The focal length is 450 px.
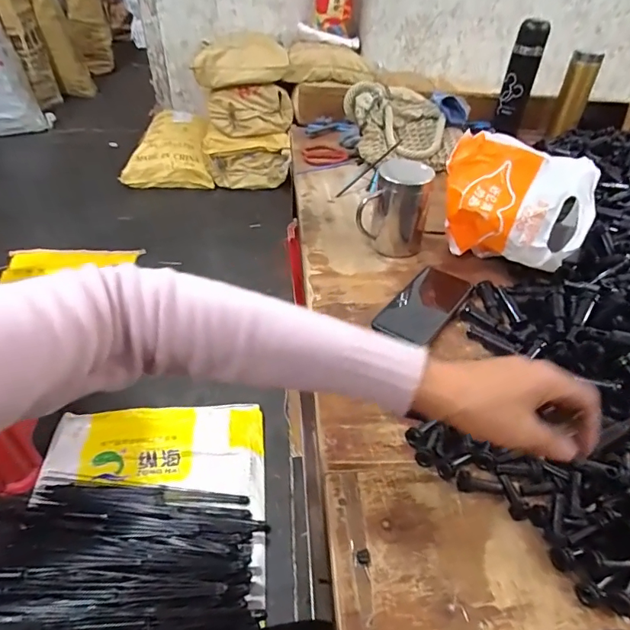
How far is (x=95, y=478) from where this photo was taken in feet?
3.812

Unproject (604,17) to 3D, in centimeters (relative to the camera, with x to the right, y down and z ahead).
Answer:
(135.3, -139.1, 210.5)

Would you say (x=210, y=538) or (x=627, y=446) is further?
(x=210, y=538)

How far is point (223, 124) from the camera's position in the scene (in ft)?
7.108

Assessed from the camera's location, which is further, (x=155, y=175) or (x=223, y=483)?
(x=155, y=175)

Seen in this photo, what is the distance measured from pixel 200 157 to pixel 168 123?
0.372 m

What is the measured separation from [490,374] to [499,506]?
15.4cm

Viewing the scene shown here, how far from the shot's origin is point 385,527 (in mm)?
377

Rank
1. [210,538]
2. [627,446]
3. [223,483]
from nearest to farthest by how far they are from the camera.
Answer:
[627,446]
[210,538]
[223,483]

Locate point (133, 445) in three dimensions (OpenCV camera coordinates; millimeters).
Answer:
(-483, 350, 1225)

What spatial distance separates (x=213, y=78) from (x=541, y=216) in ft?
6.067

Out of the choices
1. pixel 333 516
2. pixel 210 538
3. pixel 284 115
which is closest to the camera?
pixel 333 516

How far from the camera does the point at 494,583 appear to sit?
0.344 meters

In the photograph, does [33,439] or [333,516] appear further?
[33,439]

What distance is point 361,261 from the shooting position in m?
0.677

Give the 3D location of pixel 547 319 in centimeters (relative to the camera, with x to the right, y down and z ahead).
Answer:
(28.9, 0.5, 55.8)

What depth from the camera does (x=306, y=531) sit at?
1030 mm

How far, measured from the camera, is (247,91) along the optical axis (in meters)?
2.028

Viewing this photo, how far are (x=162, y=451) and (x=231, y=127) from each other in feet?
5.191

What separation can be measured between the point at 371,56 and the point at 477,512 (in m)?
2.420

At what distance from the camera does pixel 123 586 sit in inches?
36.09

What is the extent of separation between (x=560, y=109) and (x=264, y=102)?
4.558ft

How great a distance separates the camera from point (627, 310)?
513 millimetres
